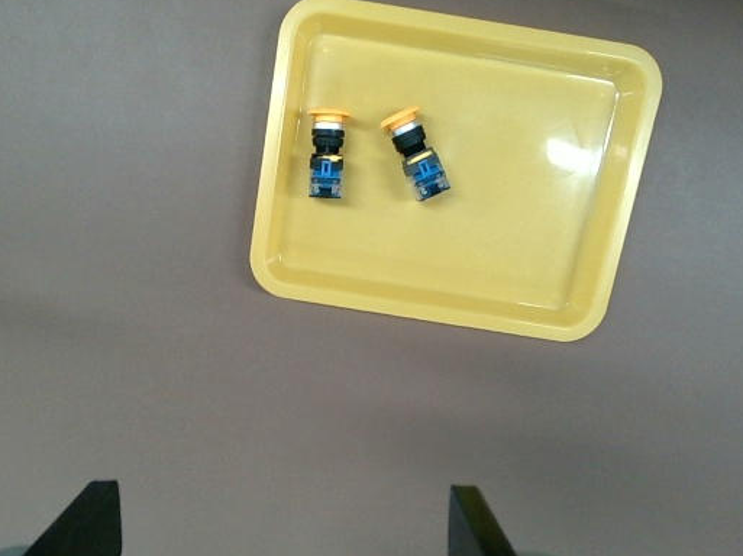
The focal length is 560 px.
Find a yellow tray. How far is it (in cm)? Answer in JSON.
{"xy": [536, 118], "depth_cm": 51.0}
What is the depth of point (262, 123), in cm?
52.1
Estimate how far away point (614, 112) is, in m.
0.506
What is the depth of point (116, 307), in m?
0.558
